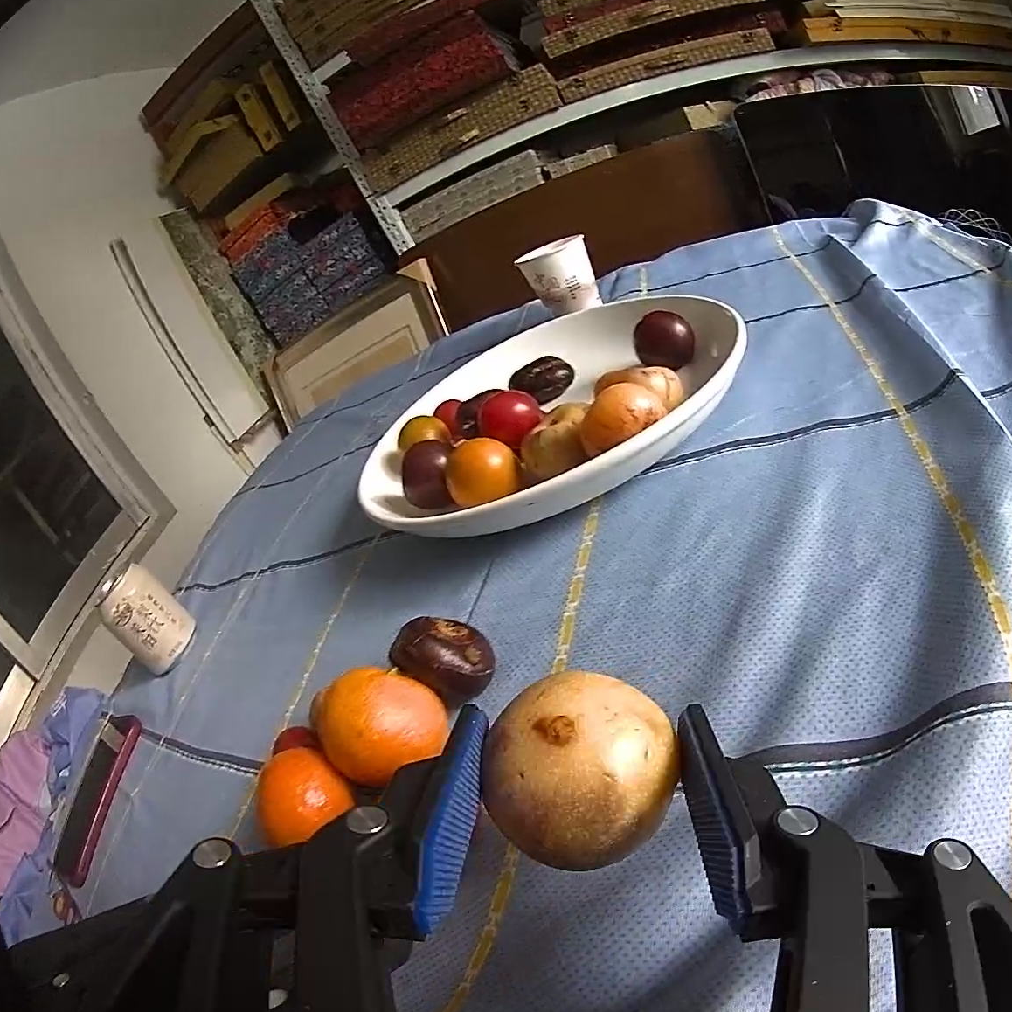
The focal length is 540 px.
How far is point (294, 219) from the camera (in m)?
1.23
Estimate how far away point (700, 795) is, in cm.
9.5
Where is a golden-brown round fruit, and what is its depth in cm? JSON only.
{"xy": [581, 778], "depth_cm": 10.2}
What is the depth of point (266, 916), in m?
0.06
